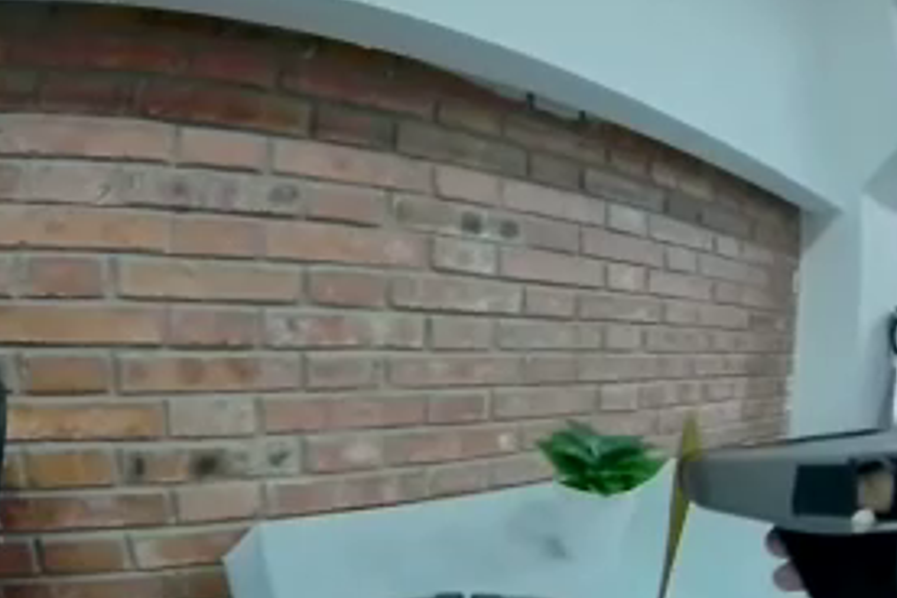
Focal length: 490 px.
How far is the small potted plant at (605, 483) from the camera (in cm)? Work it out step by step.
Physical span ≈ 13.5 cm
Edges: (594, 429), (616, 537)
Span in the image = √((616 - 594)² + (537 - 429)²) = 110 px
Distance = focal length · physical span / span in the image = 490 · 13.5 / 110 = 60.1 cm
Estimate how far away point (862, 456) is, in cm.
14.2
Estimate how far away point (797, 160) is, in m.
1.04
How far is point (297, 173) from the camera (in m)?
0.62
